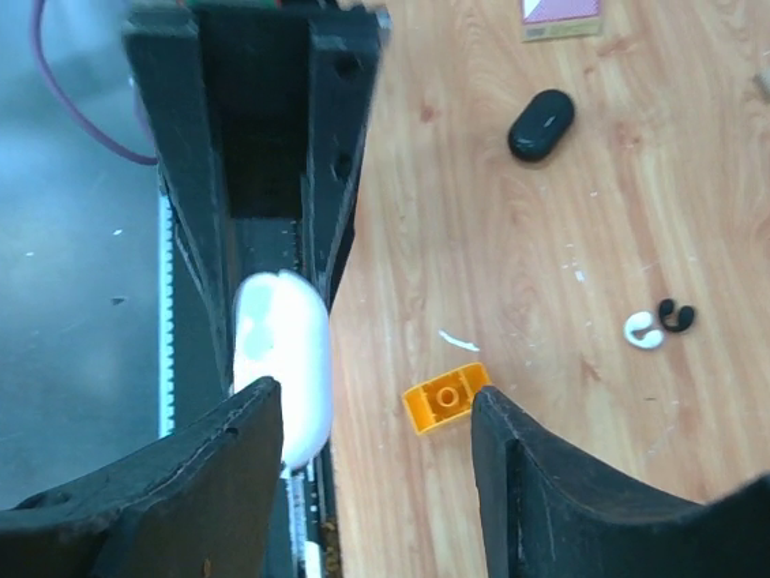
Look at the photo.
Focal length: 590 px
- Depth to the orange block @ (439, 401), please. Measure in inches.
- 16.1 in
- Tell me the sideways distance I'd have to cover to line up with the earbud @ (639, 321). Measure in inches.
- right by 7.2 in
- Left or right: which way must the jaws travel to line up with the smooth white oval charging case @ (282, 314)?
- left
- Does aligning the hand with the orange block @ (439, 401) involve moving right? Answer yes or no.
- yes
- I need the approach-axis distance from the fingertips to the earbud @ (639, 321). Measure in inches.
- 7.7 in
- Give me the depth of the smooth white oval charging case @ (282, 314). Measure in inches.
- 7.8 in
